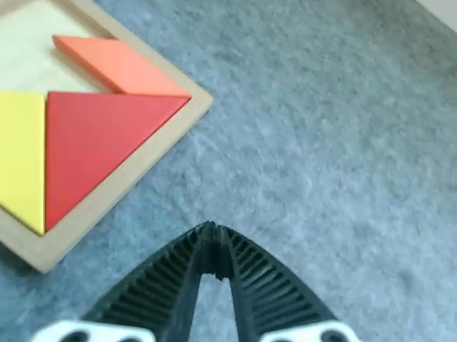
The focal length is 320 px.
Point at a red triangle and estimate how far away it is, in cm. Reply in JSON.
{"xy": [94, 130], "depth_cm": 14.9}
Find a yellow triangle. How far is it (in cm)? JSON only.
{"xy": [21, 108], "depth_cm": 14.1}
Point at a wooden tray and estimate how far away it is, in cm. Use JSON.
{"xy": [41, 70], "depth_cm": 16.0}
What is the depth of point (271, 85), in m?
0.215
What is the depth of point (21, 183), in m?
0.130
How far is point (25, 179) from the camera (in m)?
0.131
